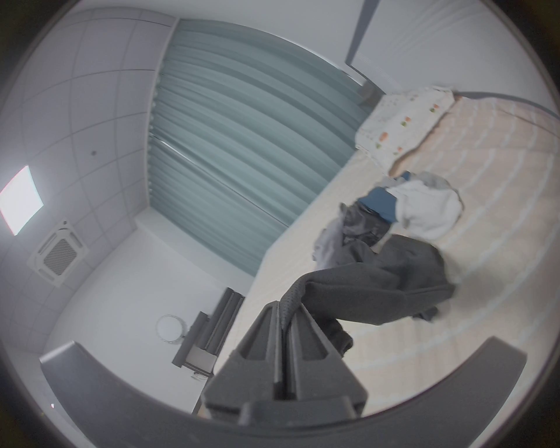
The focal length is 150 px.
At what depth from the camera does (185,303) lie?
2.340 meters

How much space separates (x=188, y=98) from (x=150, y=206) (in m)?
2.474

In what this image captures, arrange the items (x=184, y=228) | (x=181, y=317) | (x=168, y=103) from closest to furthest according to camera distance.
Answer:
(x=168, y=103) < (x=181, y=317) < (x=184, y=228)

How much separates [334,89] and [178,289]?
3.691 metres

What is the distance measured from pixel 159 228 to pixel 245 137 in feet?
8.283

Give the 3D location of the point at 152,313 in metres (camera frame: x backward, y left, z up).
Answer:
(-1.921, 2.226, -1.569)

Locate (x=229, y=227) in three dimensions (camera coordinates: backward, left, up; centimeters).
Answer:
(-234.8, 80.6, -5.3)

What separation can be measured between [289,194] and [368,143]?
1144 millimetres

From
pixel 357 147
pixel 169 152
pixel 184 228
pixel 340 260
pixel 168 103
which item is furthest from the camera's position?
pixel 184 228

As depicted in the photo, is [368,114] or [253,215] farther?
[253,215]

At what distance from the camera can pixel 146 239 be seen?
255.4cm

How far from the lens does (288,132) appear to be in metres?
1.325

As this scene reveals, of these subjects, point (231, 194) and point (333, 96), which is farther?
point (231, 194)

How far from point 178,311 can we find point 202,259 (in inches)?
43.07

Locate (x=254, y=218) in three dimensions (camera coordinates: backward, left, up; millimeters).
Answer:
(-2084, 347, 88)

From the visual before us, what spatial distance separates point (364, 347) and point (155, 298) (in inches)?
127.82

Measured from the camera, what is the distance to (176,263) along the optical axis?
265.5 centimetres

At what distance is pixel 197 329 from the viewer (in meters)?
1.960

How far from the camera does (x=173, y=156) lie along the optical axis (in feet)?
5.853

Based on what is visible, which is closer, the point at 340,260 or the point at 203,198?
the point at 340,260

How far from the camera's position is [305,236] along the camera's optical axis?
3.302 feet

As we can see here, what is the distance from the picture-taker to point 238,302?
101.71 inches

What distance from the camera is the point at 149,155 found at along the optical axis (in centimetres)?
188.5
